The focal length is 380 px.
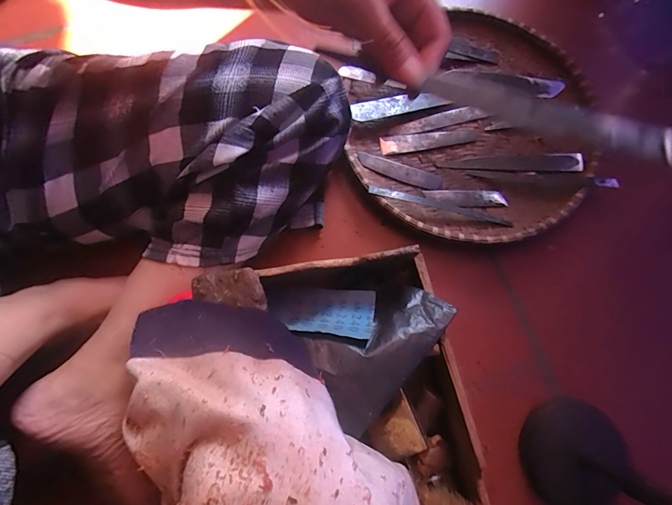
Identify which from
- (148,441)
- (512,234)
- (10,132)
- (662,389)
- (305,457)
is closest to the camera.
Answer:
(305,457)

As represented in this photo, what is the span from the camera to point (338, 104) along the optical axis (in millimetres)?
384

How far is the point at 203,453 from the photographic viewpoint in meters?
0.26

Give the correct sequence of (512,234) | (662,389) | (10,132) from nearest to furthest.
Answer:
(10,132), (512,234), (662,389)

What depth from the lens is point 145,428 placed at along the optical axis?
0.28 m

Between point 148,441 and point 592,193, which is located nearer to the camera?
point 148,441

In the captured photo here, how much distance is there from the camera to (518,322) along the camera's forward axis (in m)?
0.46

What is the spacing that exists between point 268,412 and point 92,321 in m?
0.26

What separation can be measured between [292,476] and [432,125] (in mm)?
435

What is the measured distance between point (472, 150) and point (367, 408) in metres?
0.35

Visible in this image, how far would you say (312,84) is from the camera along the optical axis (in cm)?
35.9

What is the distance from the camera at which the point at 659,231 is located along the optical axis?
504 mm

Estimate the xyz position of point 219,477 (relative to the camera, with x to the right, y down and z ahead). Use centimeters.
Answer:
(-7.0, 13.5, 23.9)

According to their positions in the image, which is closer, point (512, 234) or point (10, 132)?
point (10, 132)

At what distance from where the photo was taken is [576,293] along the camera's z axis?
0.54 m

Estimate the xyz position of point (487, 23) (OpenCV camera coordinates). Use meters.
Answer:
(0.206, -0.310, 0.500)

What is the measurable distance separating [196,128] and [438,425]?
0.37 m

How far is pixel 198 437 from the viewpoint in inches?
10.47

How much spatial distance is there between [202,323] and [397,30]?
252 millimetres

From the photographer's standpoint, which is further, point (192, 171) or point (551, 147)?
point (551, 147)

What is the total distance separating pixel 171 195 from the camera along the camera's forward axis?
15.58 inches

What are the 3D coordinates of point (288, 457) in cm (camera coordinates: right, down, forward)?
(-2.8, 12.3, 23.7)

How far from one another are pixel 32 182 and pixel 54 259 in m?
0.10
